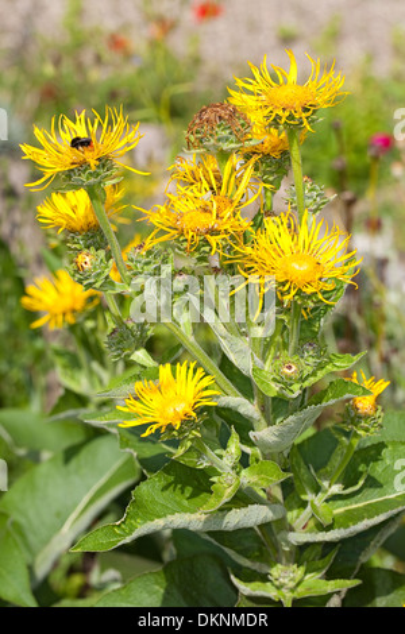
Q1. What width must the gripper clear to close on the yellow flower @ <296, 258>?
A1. 7.5 cm

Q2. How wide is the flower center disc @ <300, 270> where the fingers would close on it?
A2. 2.5 cm

